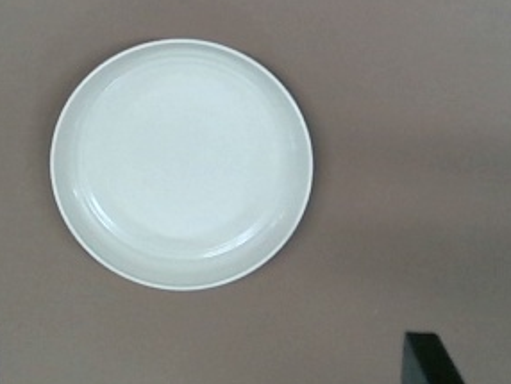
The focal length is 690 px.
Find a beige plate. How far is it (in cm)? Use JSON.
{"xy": [179, 163], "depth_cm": 54.5}
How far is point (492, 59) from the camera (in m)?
0.54
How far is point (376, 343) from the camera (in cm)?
58.3
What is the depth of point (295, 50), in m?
0.54
